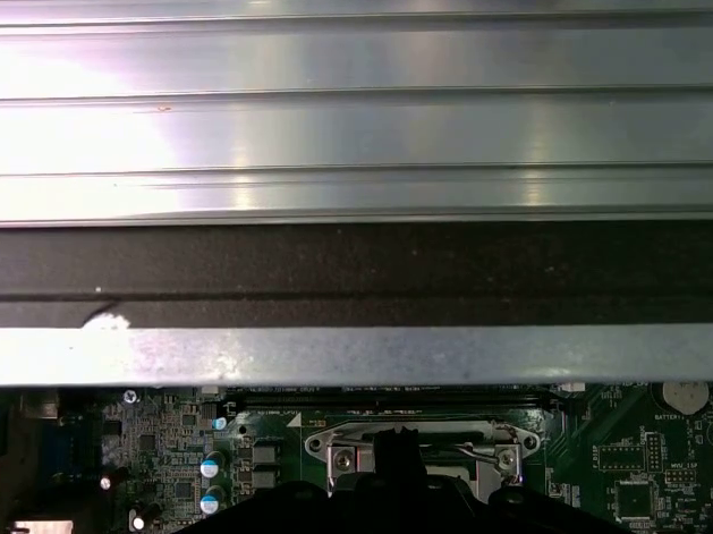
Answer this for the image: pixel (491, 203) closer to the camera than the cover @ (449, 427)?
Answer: No.
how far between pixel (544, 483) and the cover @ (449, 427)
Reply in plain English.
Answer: Best guess: 4.9 centimetres.
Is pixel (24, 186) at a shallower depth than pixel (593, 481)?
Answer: No.
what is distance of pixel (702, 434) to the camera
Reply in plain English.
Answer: It's 19.6 centimetres away.
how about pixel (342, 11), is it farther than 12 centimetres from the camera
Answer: Yes.
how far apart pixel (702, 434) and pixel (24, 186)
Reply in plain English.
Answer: It's about 34.9 centimetres.
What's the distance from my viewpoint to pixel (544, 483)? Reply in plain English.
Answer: 19.4 centimetres from the camera.
